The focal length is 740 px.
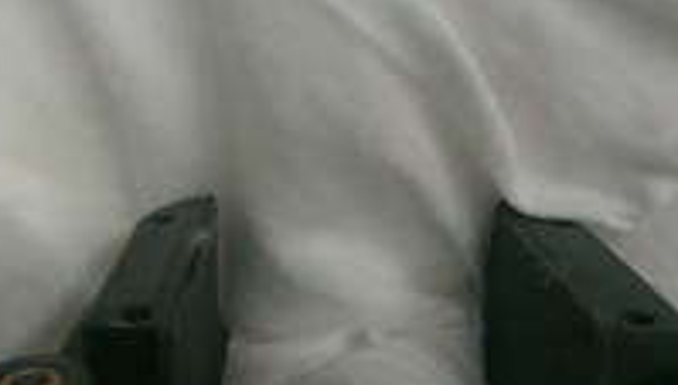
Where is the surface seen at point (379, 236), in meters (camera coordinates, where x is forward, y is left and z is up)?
(0.120, -0.006, -0.007)

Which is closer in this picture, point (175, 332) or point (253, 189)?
point (175, 332)

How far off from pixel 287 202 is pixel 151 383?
1.78 inches

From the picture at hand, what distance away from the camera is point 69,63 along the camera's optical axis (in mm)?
113

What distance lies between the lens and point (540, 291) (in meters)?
0.093

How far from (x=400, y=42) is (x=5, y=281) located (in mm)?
68

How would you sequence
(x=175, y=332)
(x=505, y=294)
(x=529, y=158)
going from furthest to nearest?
1. (x=529, y=158)
2. (x=505, y=294)
3. (x=175, y=332)

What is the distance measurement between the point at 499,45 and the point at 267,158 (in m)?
0.046

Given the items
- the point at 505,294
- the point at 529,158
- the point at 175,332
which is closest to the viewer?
the point at 175,332

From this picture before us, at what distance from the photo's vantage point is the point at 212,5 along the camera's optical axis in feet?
0.374

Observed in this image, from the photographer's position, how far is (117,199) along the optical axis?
11.3 centimetres

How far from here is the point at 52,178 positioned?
0.358ft

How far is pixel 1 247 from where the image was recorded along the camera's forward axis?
0.101 m

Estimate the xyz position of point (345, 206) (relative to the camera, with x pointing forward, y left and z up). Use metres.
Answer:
(0.118, -0.001, -0.002)

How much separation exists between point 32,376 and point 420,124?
69 millimetres

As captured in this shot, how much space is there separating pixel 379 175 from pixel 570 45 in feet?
0.141

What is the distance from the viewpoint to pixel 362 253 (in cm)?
11.9

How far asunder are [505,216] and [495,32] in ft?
0.122

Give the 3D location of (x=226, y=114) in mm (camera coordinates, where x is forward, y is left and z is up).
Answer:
(116, 18, 12)

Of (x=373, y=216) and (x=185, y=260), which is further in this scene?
(x=373, y=216)

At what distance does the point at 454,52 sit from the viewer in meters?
0.117

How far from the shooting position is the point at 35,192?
10.6cm

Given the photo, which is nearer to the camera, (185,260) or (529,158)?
(185,260)
